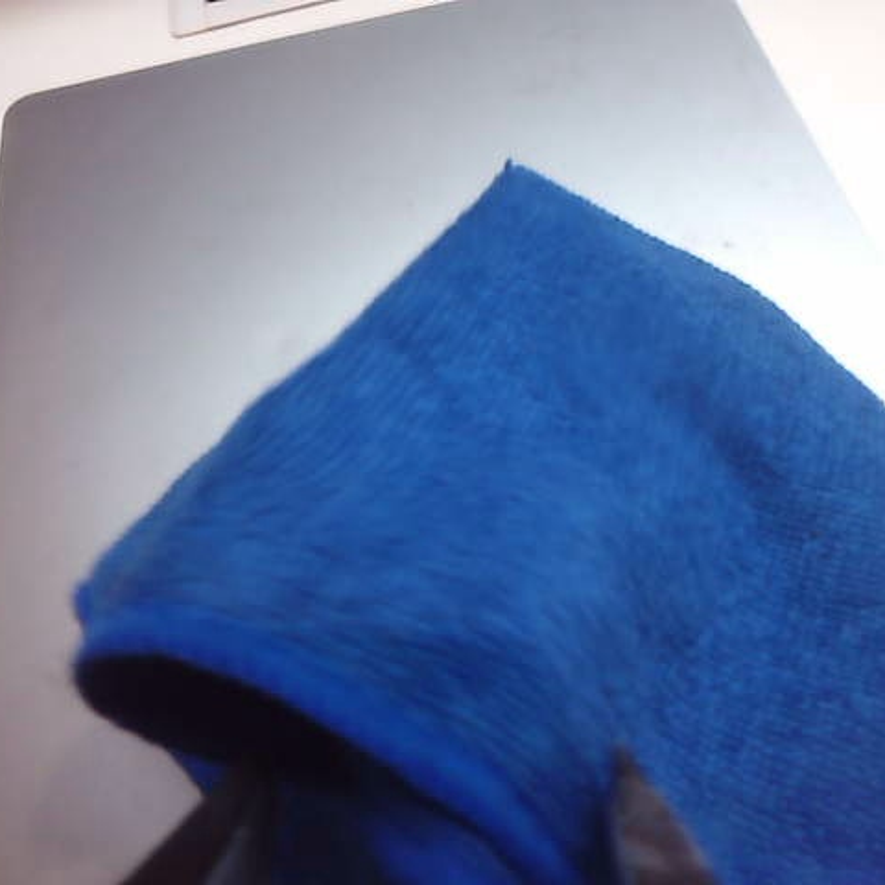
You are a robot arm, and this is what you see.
You're trying to reach the lid at <196, 277>. Move left or right? Answer in JSON. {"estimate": "left"}
How much reach is still needed along the approach axis to get level with the lid at <196, 277>? [millimeters] Answer in JSON. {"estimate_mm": 150}
Looking at the image, is the rag at <655, 555> situated on the gripper's left or right? Answer in JSON. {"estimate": "right"}
How far is the rag at <655, 555> beyond where the jaws currently end, along the gripper axis? [millimeters] Answer in JSON. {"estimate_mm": 60}
